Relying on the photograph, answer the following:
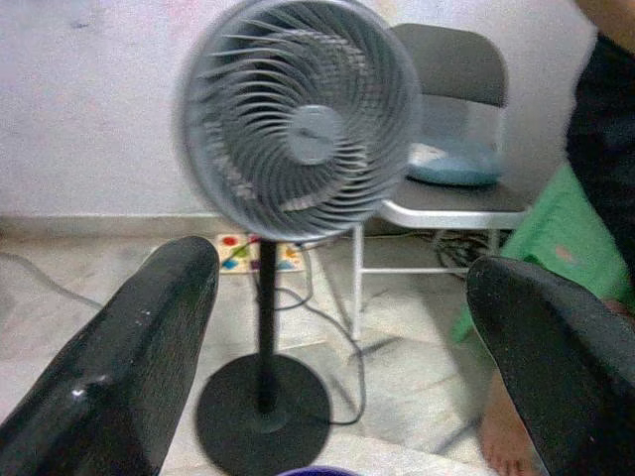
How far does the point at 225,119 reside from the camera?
1.310ft

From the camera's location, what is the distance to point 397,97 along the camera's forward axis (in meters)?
0.46

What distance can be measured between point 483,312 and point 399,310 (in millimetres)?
1094

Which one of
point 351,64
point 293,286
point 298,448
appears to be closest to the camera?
point 351,64

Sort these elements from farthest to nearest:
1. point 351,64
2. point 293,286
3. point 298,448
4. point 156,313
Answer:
point 293,286 → point 298,448 → point 351,64 → point 156,313

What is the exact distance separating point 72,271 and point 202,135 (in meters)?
0.94

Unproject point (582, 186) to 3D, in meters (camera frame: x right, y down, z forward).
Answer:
(0.469, -0.092, 0.710)

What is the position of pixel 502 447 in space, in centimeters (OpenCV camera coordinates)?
(37.2, 42.4, 81.2)

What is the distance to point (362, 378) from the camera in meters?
0.96

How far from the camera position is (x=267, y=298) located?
2.269 feet

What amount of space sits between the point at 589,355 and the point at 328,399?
2.933 ft

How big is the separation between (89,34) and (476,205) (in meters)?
1.00

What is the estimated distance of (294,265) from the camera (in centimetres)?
125.9

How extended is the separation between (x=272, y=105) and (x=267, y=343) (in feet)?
1.54

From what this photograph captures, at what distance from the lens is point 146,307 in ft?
0.21

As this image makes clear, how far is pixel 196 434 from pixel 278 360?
23.2 cm

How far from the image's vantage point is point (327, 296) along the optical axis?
1.17 m

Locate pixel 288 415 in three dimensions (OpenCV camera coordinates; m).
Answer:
(-0.065, 0.372, 0.848)

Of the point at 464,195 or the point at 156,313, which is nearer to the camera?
the point at 156,313

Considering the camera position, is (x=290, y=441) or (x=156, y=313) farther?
(x=290, y=441)

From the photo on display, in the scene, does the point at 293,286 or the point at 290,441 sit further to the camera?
the point at 293,286

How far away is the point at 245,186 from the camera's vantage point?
441 mm

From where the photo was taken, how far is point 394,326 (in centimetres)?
110.6
